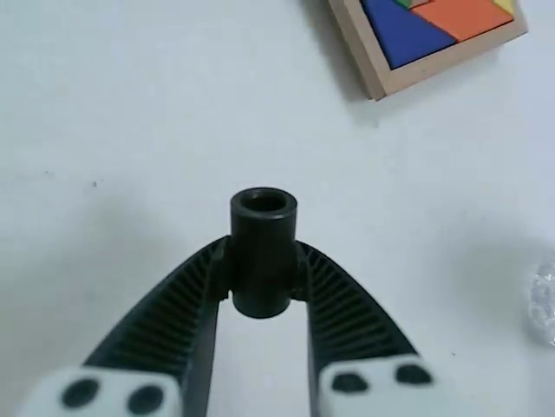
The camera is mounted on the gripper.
- ok so point (64, 92) and point (221, 31), which one is further away from the camera in this shot
[a] point (221, 31)
[b] point (64, 92)
- a
- Which has more distance from the camera: point (109, 384) or point (494, 188)?
[a] point (494, 188)
[b] point (109, 384)
- a
- Let me know the depth of point (83, 319).
[a] 4.4 cm
[b] 15.2 cm
[c] 2.4 cm
[d] 8.2 cm
- b
- How far is it from point (494, 188) over to point (421, 190)?
[a] 1.4 cm
[b] 11.1 cm
[c] 2.7 cm
[d] 5.5 cm
- d
- Which one is less deep in the scene, point (421, 190) or point (73, 295)?
[a] point (73, 295)
[b] point (421, 190)
- a
- How far is point (109, 384) to point (221, 31)?
[a] 17.3 cm
[b] 31.7 cm
- a
- Not the pixel distance, the real one: how far is point (83, 319) from point (64, 92)?
[a] 19.1 cm
[b] 38.7 cm
[c] 9.4 cm
[d] 4.6 cm
- c
